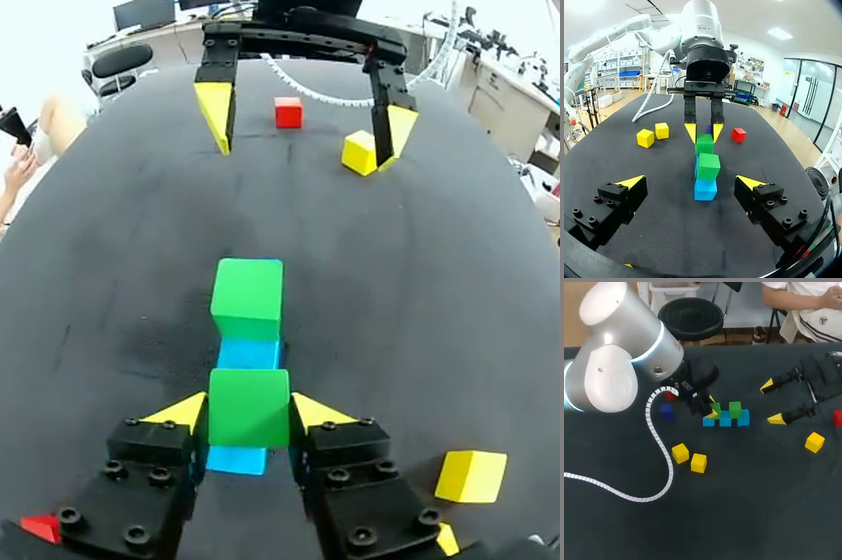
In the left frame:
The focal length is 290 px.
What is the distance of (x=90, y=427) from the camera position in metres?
0.141

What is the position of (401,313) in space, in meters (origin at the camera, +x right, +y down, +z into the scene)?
(0.086, 0.023, 0.190)

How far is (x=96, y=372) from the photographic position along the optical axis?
162mm

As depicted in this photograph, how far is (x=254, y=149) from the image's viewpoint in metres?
0.288

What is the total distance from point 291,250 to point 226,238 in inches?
2.03

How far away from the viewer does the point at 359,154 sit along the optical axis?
249 millimetres

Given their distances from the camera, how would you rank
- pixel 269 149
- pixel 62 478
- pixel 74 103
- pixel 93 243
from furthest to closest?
pixel 74 103 → pixel 269 149 → pixel 93 243 → pixel 62 478

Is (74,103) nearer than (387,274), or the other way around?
(387,274)

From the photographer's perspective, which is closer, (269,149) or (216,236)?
(216,236)

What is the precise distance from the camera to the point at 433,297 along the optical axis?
0.197 metres

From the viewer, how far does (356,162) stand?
258 mm

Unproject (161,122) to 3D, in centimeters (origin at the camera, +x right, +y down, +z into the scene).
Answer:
(-16.0, -22.3, 33.8)

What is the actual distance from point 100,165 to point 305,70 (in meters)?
0.405

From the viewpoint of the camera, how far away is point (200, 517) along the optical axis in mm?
119

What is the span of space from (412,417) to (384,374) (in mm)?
35

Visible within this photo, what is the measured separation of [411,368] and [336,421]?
11.0cm

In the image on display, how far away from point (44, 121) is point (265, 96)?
0.909 m

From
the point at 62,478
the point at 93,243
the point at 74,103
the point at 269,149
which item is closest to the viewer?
the point at 62,478

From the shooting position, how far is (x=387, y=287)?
20.1cm

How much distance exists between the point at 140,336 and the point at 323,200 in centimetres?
18.4

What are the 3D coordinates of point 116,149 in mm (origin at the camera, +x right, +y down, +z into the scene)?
(-210, -174, 307)

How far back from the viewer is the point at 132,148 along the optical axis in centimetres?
30.5

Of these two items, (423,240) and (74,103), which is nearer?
(423,240)
